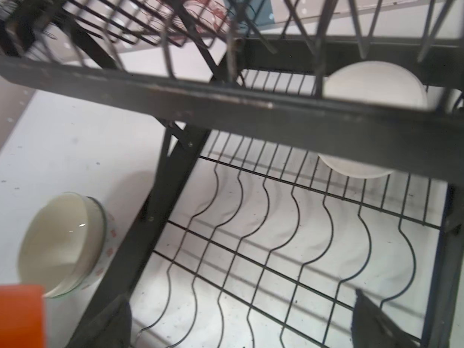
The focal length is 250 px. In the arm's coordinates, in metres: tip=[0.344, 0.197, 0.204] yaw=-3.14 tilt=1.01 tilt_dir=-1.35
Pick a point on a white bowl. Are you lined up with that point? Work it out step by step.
White bowl: at (374, 85)
Where the gripper would land if lowered vertically: (299, 311)
Gap right in the image ≈ 0.099 m
Gap up in the image ≈ 0.178 m
Image right, in the arm's axes = (cos(yaw), sin(yaw)) = (cos(-3.14), sin(-3.14)) = (-1.000, -0.002)
Image up, in the arm's axes = (-sin(yaw), cos(yaw)) = (0.002, -1.000)
Move = gap right × image right + gap up × image up = 0.099 × (-1.000, -0.002) + 0.178 × (0.002, -1.000) = (-0.099, -0.178) m
Target = tip + move = (0.344, 0.197) + (-0.099, -0.178) = (0.245, 0.019) m
Length of the move = √((-0.099)² + (-0.178)²) = 0.204 m
Lined up (within 0.02 m)? 0.204 ≥ 0.02, so no
